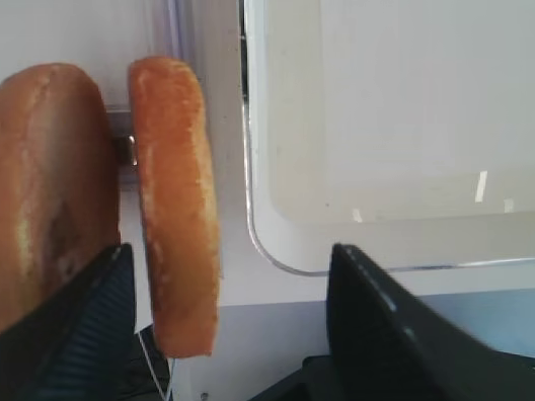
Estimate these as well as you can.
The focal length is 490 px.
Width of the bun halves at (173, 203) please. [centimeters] roughly 1.8 centimeters
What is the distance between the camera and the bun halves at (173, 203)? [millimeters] roughly 116 millimeters
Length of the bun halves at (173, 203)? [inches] roughly 3.2 inches
